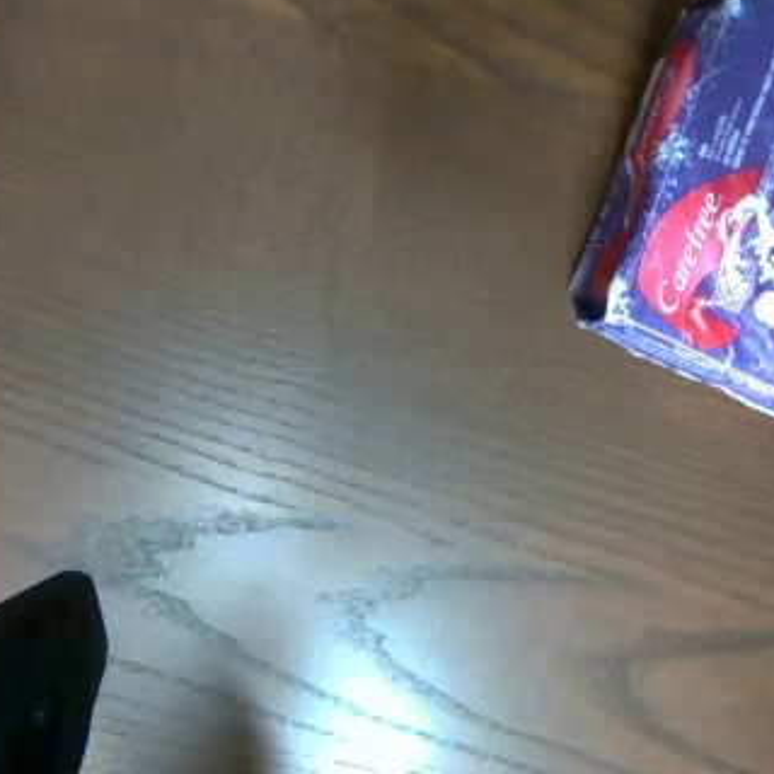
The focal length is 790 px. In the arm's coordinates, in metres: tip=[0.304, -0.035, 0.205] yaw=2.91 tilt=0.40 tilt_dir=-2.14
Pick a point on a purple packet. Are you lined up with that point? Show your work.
Purple packet: at (767, 264)
Going straight down, the gripper lands at: (395, 383)
Gap right in the image ≈ 0.120 m
Gap up in the image ≈ 0.048 m
Image right, in the arm's axes = (cos(yaw), sin(yaw)) = (cos(2.91), sin(2.91)) = (-0.973, 0.230)
Image up, in the arm's axes = (-sin(yaw), cos(yaw)) = (-0.230, -0.973)
Move = gap right × image right + gap up × image up = 0.120 × (-0.973, 0.230) + 0.048 × (-0.230, -0.973) = (-0.128, -0.019) m
Target = tip + move = (0.304, -0.035) + (-0.128, -0.019) = (0.176, -0.054) m
Distance to move = √((-0.128)² + (-0.019)²) = 0.129 m
Lined up (within 0.02 m)? 0.129 ≥ 0.02, so no
